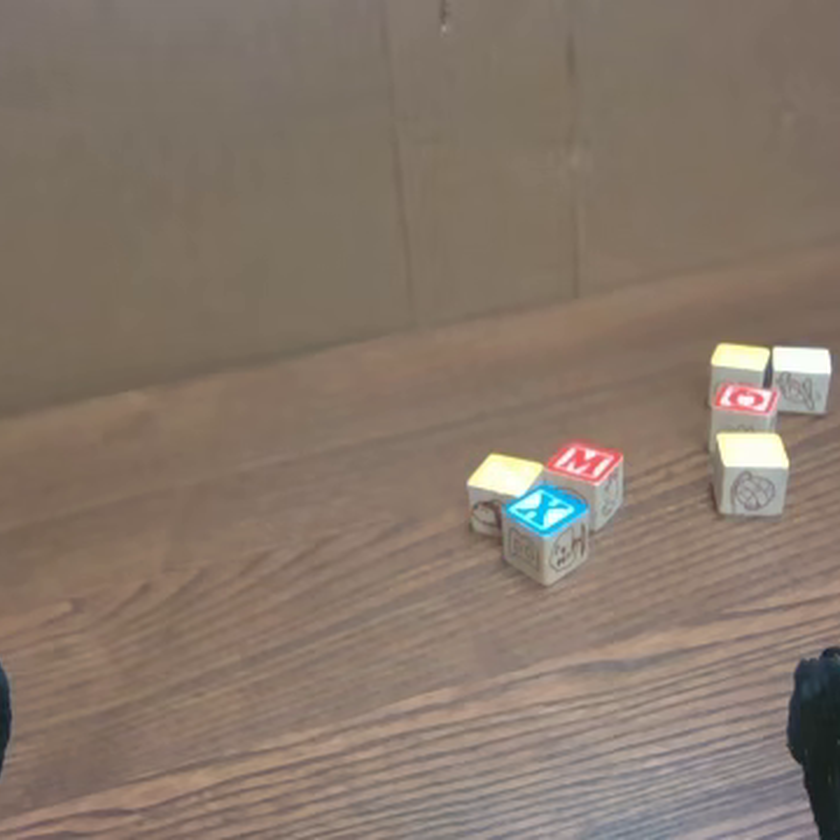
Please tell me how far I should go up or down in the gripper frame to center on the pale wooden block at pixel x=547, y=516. Down by 11.9 cm
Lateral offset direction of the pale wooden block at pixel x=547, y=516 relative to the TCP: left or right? Right
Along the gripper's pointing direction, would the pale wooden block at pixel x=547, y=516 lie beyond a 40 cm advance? No
